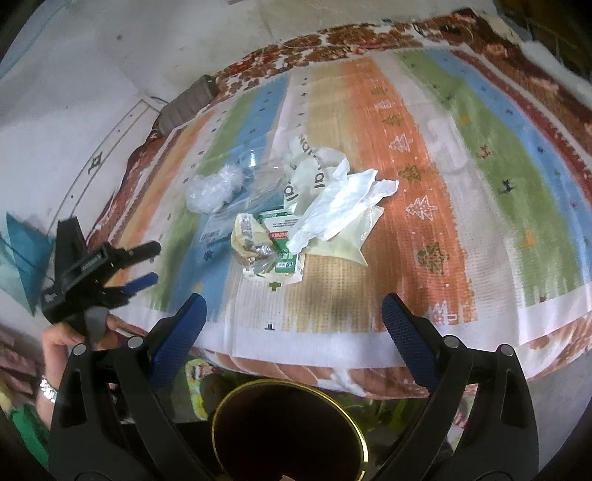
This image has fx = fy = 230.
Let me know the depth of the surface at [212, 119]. 75 centimeters.
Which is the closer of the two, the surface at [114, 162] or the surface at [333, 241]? It's the surface at [333, 241].
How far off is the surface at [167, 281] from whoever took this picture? About 38 centimeters.
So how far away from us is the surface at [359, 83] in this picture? Maybe 47 centimeters.
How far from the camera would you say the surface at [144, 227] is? Close to 53 centimeters.
